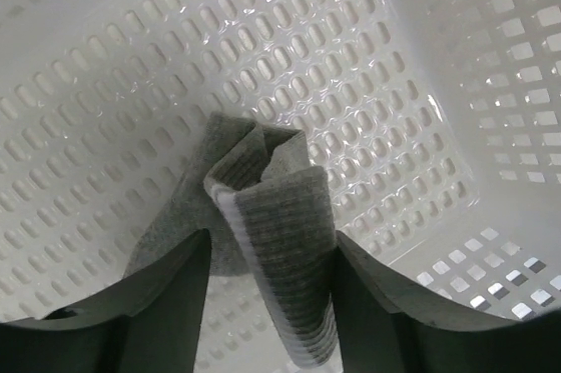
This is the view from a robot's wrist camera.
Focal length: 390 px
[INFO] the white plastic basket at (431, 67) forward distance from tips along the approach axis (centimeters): 8.7
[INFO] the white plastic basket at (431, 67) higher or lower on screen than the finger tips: higher
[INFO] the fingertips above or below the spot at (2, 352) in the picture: above
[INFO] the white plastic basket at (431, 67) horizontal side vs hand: right
